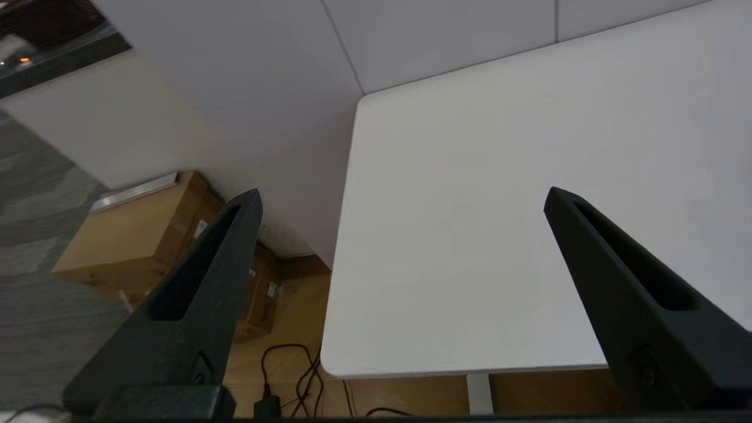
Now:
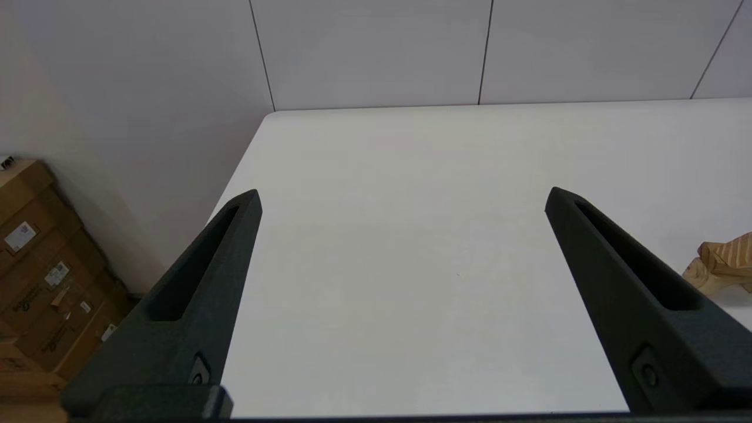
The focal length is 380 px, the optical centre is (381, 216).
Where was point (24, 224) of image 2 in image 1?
[201, 221]
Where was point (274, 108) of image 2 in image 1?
[362, 93]
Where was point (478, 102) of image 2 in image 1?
[556, 40]
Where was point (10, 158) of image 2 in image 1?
[178, 174]
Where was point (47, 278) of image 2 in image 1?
hidden
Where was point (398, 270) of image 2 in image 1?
[497, 232]
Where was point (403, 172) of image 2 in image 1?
[489, 137]
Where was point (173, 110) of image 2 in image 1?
[283, 113]
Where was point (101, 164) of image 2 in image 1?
[239, 166]
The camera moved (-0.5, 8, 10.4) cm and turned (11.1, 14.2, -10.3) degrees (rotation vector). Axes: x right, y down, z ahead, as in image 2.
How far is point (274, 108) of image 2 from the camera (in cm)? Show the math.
Same point in image 1: (362, 93)
Lens distortion: small
With the camera's turn undone = (362, 93) rotated by (-11.1, -14.2, 10.3) degrees = (284, 158)
Disparity in y = 158 - 108 = 50 px
Pixels from centre = 158 - 216 = -58 px
Depth = (focal length × move down - pixels from centre × move ahead) / disparity = (380 × 8 - (-58) × 10.4) / 50 = (3040 - (-603.2)) / 50 = 3643.2 / 50 = 72.9 cm
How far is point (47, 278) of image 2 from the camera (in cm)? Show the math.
Same point in image 1: hidden, so can't triangulate
Depth ≈ 92.4 cm
